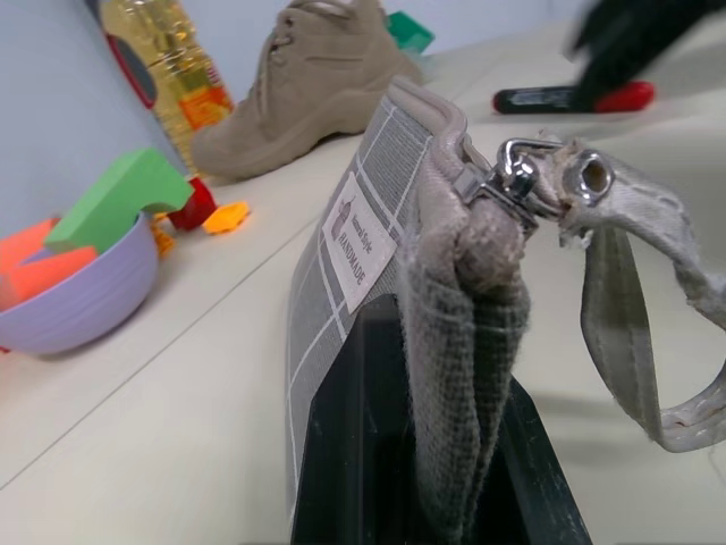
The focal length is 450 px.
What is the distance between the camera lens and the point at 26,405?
276 mm

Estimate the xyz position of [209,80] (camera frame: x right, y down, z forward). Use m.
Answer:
(-0.188, -0.243, 0.550)

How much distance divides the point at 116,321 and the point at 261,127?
0.256 m

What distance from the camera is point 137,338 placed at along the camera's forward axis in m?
0.292

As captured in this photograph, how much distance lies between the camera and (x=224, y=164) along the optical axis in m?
0.492

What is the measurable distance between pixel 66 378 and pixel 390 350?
0.296 m

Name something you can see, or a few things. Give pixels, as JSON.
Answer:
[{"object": "cord", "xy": [636, 328]}]

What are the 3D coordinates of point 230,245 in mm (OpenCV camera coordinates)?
(-105, -24, 361)

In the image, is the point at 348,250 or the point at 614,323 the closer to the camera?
the point at 614,323

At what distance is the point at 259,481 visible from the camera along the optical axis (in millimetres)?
159

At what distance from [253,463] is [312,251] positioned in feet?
0.282

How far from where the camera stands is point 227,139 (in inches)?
19.08

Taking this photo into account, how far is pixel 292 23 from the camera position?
43.1cm

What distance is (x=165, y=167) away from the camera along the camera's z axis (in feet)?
1.148

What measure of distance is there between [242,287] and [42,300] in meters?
0.115

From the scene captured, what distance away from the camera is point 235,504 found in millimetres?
156

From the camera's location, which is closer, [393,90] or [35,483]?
[393,90]
